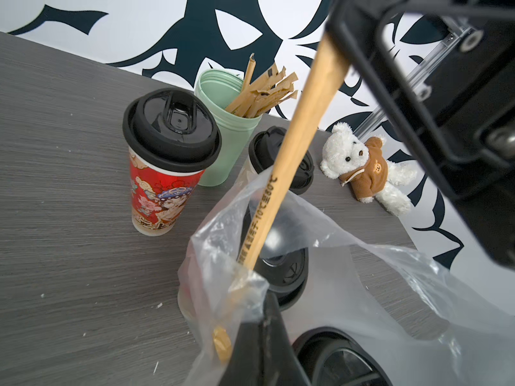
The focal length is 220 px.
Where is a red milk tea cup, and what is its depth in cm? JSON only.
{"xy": [171, 133], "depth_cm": 18.4}
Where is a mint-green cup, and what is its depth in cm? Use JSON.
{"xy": [218, 85], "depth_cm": 35.5}
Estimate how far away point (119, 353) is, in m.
0.226
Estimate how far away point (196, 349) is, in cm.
25.9
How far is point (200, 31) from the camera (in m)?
0.478
